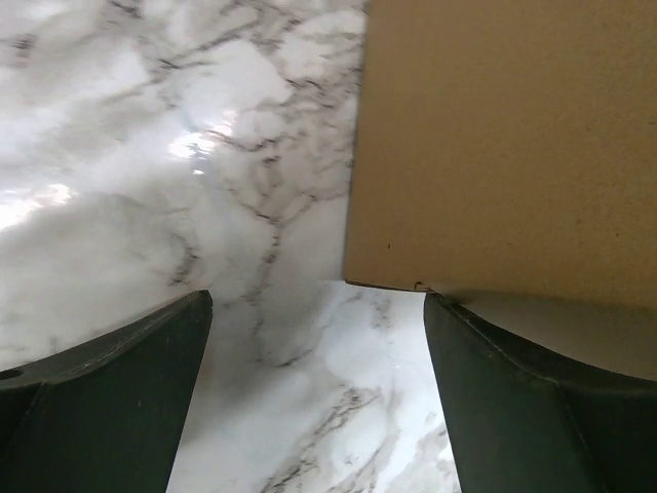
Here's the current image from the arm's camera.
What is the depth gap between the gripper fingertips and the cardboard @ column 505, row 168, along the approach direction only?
I'd say 1.2 cm.

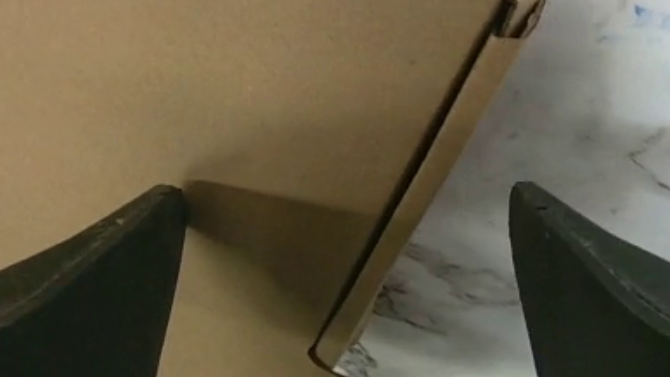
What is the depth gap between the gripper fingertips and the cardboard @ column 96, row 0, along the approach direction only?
I'd say 3.3 cm.

